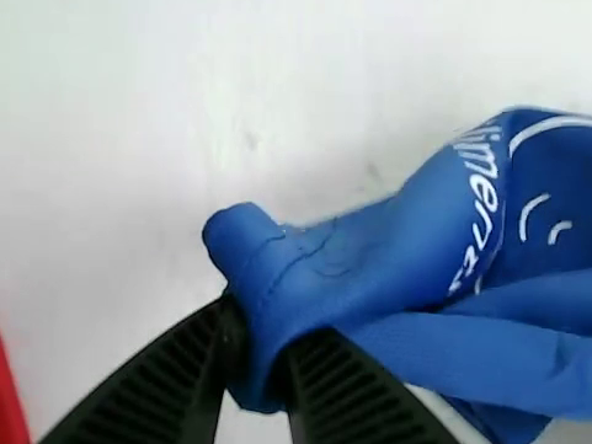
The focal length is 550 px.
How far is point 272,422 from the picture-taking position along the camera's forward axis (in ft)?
0.819

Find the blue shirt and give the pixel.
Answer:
(446, 293)

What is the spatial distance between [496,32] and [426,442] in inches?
9.74

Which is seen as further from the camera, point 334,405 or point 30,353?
point 30,353

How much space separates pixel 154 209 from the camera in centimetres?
28.7

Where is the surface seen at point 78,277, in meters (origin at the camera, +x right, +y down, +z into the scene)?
(-0.112, 0.028, 0.283)

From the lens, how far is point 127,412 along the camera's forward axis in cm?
9.1

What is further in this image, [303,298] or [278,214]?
[278,214]

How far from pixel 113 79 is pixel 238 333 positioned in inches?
9.32

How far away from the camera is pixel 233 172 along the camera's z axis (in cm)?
28.6

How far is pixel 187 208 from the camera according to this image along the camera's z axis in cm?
28.4

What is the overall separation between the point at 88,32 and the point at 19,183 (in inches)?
3.83

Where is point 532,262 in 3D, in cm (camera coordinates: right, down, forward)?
(9.3, 1.6, 22.1)

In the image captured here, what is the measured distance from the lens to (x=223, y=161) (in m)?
0.288

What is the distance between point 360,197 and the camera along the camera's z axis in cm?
27.0

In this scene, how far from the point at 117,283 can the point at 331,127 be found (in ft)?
0.440

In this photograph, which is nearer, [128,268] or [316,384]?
[316,384]

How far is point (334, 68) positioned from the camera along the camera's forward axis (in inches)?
11.49
